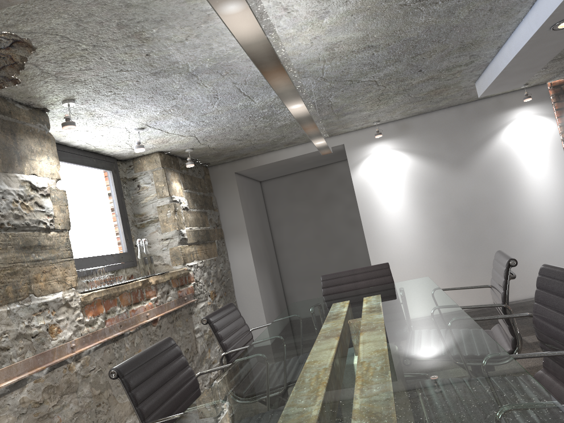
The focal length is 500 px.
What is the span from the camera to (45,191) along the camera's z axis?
2.73 meters

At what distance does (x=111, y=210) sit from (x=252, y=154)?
196 cm

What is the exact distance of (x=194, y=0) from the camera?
2.04m

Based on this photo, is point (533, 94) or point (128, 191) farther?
point (533, 94)

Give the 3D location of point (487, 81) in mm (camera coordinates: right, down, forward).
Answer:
(1695, -1076, 4158)

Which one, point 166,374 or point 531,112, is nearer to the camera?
point 166,374

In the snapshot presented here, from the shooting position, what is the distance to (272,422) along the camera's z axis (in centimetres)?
121

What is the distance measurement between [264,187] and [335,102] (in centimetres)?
313

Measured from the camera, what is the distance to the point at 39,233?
2.62 meters

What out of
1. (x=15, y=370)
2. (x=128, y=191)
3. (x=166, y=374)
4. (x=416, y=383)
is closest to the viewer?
(x=416, y=383)

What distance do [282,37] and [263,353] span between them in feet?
5.19

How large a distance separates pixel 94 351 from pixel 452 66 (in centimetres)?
320

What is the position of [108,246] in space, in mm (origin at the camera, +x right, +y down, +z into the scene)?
(-1390, 280, 4035)

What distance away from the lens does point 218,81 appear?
9.97 ft

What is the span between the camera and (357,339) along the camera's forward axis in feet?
6.16

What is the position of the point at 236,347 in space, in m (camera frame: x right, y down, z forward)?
(-0.24, 0.71, 2.65)

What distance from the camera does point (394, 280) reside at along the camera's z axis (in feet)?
18.0

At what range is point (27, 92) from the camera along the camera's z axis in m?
2.59

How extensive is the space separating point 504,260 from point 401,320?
2.13ft

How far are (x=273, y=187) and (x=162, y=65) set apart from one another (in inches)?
179

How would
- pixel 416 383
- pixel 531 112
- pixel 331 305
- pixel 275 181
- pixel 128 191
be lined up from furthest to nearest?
pixel 275 181 > pixel 531 112 > pixel 128 191 > pixel 331 305 > pixel 416 383

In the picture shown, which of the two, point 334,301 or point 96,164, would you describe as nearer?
point 334,301

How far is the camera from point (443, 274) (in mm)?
5396
